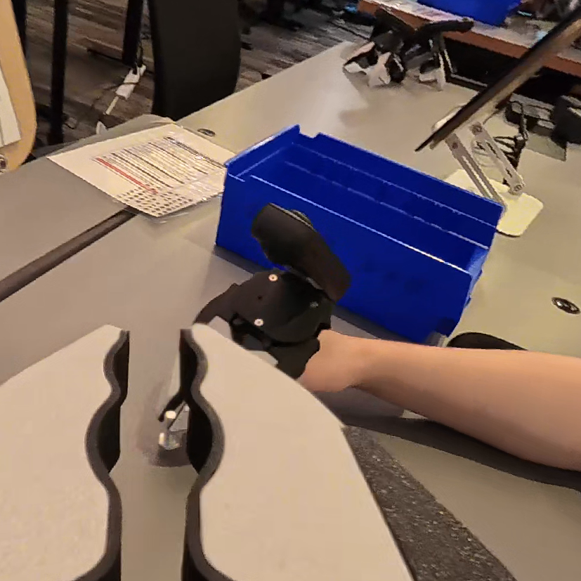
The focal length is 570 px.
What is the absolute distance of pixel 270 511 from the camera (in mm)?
78

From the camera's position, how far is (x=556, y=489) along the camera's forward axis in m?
0.546

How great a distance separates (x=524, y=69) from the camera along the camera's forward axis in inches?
34.97

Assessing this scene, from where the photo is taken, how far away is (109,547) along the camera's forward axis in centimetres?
6.6

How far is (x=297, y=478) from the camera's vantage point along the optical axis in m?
0.085

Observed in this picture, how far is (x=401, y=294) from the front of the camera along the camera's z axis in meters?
0.645

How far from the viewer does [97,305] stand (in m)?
0.538

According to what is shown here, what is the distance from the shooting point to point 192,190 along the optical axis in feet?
2.634
